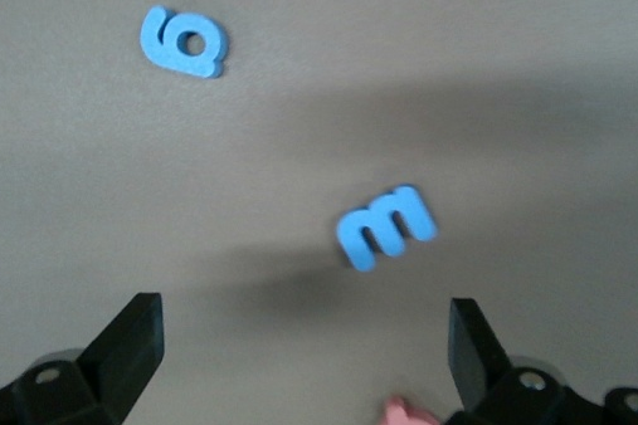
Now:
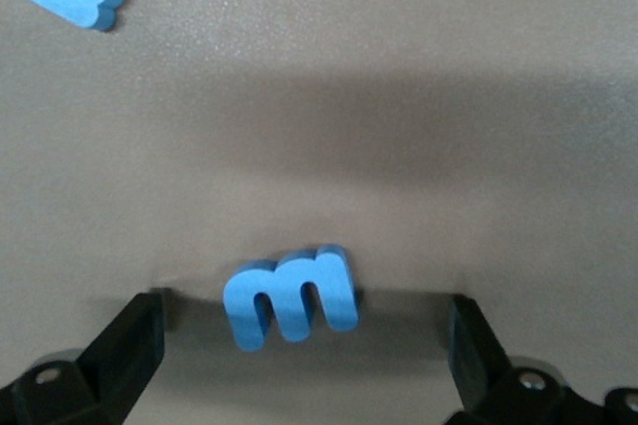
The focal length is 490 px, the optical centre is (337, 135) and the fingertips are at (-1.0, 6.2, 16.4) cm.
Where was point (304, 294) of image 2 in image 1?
[393, 219]
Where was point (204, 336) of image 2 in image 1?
[327, 270]
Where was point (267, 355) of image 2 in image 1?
[376, 273]
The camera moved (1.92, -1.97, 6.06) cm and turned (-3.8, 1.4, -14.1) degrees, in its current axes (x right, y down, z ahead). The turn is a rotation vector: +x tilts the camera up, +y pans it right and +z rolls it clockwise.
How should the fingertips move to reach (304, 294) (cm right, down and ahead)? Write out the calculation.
Same point in image 1: (393, 219)
Lens distortion: small
Without the rotation = (393, 219) rotated by (3.8, -1.4, 14.1) degrees = (363, 196)
Shift in y = 196 − 294 = -98 px
Pixels from centre = 196 − 135 = 61 px
Depth = (focal length × move down − pixels from centre × move ahead) / shift = (490 × (-1.97) − 61 × 6.06) / (-98) = (-965.3 − 369.66) / (-98) = -1334.96 / (-98) = 13.6 cm
Right of the camera = (x − centre x) × depth / focal length = (304 − 337) × 13.6 / 490 = -0.9 cm
Down from the camera = (y − centre y) × depth / focal length = (294 − 135) × 13.6 / 490 = 4.4 cm
From the fingertips = (right, down, depth) − fingertips = (-0.9, 4.4, 13.6) − (-1.0, 6.2, 16.4) = (0.1, -1.8, -2.8) cm
Between the fingers? no
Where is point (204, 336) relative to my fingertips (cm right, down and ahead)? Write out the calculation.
Same point in image 1: (327, 270)
Lens distortion: small
Without the rotation = (327, 270) rotated by (3.8, -1.4, 14.1) degrees = (287, 228)
Shift in y = 228 − 336 = -108 px
Pixels from centre = 228 − 135 = 93 px
Depth = (focal length × move down − pixels from centre × move ahead) / shift = (490 × (-1.97) − 93 × 6.06) / (-108) = (-965.3 − 563.58) / (-108) = -1528.88 / (-108) = 14.2 cm
Right of the camera = (x − centre x) × depth / focal length = (204 − 337) × 14.2 / 490 = -3.9 cm
Down from the camera = (y − centre y) × depth / focal length = (336 − 135) × 14.2 / 490 = 5.8 cm
From the fingertips = (right, down, depth) − fingertips = (-3.9, 5.8, 14.2) − (-1.0, 6.2, 16.4) = (-2.9, -0.4, -2.2) cm
Between the fingers? maybe
